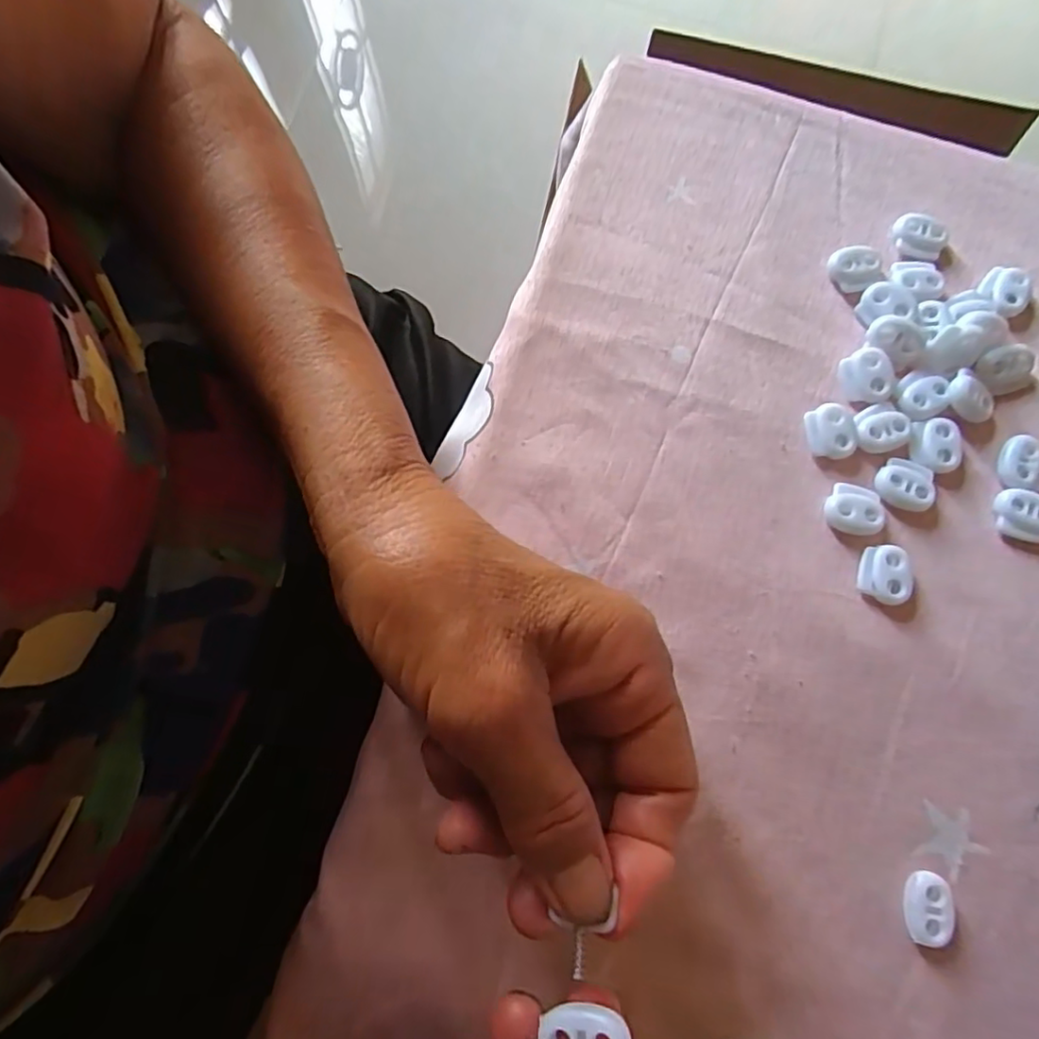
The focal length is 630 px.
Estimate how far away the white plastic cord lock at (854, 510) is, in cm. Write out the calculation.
Opposite edges: (822, 510), (885, 510)
Actual span ≈ 2.4 cm
Span in the image = 885 - 822 = 63 px
Distance from the camera = focal length · actual span / span in the image = 630 · 2.4 / 63 = 24.0 cm
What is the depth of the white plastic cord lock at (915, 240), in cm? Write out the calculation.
Opposite edges: (889, 237), (948, 237)
Actual span ≈ 2.5 cm
Span in the image = 948 - 889 = 59 px
Distance from the camera = focal length · actual span / span in the image = 630 · 2.5 / 59 = 26.7 cm
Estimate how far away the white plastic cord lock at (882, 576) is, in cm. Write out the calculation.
Opposite edges: (885, 544), (885, 606)
Actual span ≈ 2.3 cm
Span in the image = 606 - 544 = 62 px
Distance from the camera = focal length · actual span / span in the image = 630 · 2.3 / 62 = 23.4 cm
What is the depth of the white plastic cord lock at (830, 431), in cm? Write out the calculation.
Opposite edges: (830, 403), (830, 460)
Actual span ≈ 2.3 cm
Span in the image = 460 - 403 = 57 px
Distance from the camera = focal length · actual span / span in the image = 630 · 2.3 / 57 = 25.4 cm
